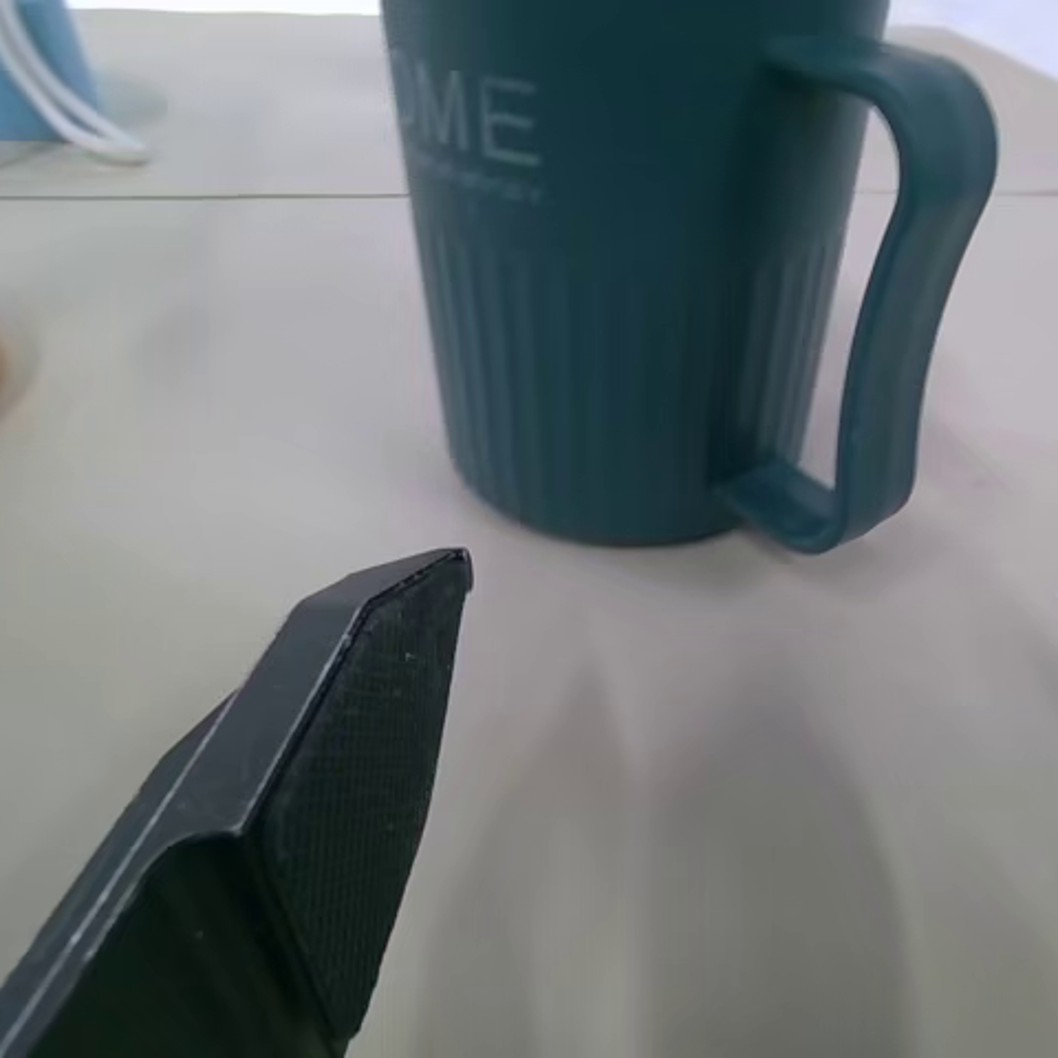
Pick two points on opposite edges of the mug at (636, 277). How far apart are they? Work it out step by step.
Real size: about 8.5 cm
Opposite edges: (424, 277), (953, 277)
Size in the image = 953 - 424 = 529 px
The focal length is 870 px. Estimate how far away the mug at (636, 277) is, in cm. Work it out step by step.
Distance = focal length * real size / size in the image = 870 * 8.5 / 529 = 14.0 cm
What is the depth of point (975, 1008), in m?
0.102
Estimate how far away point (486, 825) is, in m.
0.119
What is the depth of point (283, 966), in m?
0.062
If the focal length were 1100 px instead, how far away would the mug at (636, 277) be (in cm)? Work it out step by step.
Distance = focal length * real size / size in the image = 1100 * 8.5 / 529 = 17.7 cm
